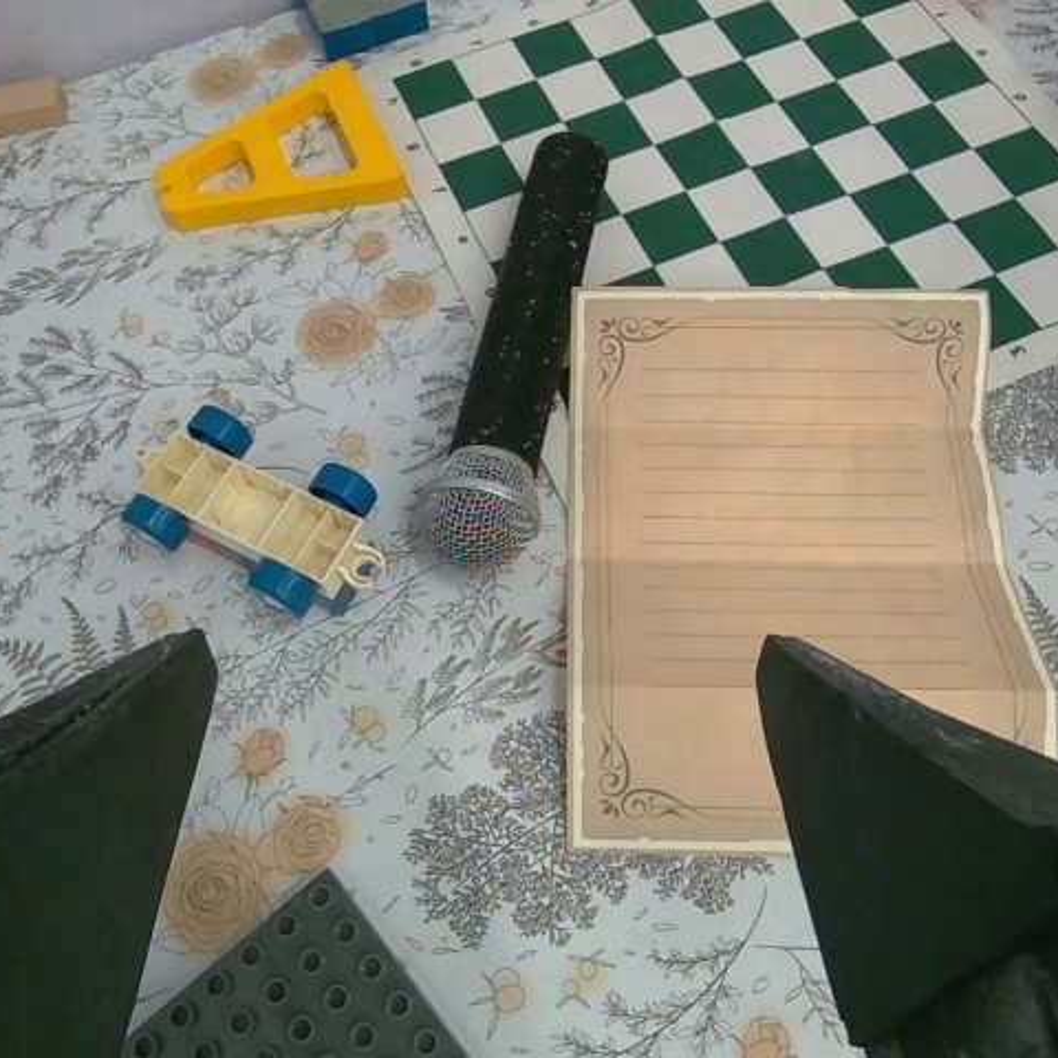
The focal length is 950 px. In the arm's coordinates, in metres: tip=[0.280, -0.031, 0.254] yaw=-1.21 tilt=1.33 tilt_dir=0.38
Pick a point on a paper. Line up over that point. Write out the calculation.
Paper: pixel (779, 486)
Where the gripper would land: (531, 860)
Offset right in the picture ≈ 0.114 m
Offset up in the picture ≈ 0.158 m
Picture right, in the arm's axes = (cos(yaw), sin(yaw)) = (cos(-1.21), sin(-1.21)) = (0.353, -0.936)
Picture up, in the arm's axes = (-sin(yaw), cos(yaw)) = (0.936, 0.353)
Move = offset right × picture right + offset up × picture up = 0.114 × (0.353, -0.936) + 0.158 × (0.936, 0.353) = (0.188, -0.051) m
Goal = tip + move = (0.280, -0.031) + (0.188, -0.051) = (0.468, -0.082) m
Distance to move = √(0.188² + (-0.051)²) = 0.195 m
Lined up to begin with (within 0.02 m)? 0.195 ≥ 0.02, so no
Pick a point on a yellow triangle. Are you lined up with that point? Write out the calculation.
Yellow triangle: pixel (281, 192)
Where the gripper would land: (531, 860)
Offset right in the picture ≈ -0.125 m
Offset up in the picture ≈ 0.332 m
Picture right, in the arm's axes = (cos(yaw), sin(yaw)) = (cos(-1.21), sin(-1.21)) = (0.353, -0.936)
Picture up, in the arm's axes = (-sin(yaw), cos(yaw)) = (0.936, 0.353)
Move = offset right × picture right + offset up × picture up = -0.125 × (0.353, -0.936) + 0.332 × (0.936, 0.353) = (0.267, 0.234) m
Goal = tip + move = (0.280, -0.031) + (0.267, 0.234) = (0.547, 0.203) m
Distance to move = √(0.267² + 0.234²) = 0.355 m
Lined up (within 0.02 m)? 0.355 ≥ 0.02, so no
